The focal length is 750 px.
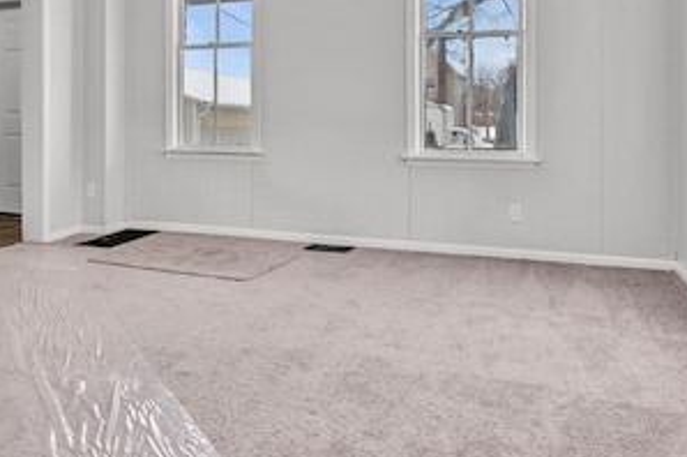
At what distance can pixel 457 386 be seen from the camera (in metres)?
2.85

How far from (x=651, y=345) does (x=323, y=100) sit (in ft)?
9.57

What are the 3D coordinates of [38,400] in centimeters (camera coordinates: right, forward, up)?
(-101, 241, -57)

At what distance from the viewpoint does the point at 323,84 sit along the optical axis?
5.62m

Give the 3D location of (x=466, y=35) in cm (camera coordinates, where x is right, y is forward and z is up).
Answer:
(83, 538, 135)

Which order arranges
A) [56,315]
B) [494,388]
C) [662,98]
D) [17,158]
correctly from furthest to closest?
1. [17,158]
2. [662,98]
3. [56,315]
4. [494,388]

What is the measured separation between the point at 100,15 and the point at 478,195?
10.5ft

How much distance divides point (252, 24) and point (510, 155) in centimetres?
214

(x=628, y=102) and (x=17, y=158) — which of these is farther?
(x=17, y=158)

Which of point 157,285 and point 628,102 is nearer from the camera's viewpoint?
point 157,285

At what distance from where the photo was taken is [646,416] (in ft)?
8.76

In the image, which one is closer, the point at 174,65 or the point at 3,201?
the point at 174,65

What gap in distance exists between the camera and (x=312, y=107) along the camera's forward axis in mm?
5668

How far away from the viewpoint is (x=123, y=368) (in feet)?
9.12

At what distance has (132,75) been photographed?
602cm

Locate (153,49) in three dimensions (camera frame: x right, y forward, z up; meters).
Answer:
(-1.56, 5.93, 1.47)

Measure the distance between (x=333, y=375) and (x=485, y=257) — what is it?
2739 mm

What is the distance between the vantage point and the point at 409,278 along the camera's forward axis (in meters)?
4.68

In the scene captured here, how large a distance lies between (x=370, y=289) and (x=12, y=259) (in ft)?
7.77

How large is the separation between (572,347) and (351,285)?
1358 millimetres

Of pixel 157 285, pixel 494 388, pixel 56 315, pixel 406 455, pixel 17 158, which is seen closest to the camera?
pixel 406 455

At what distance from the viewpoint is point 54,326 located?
3.30 meters

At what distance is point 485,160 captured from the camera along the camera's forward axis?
5.38 metres
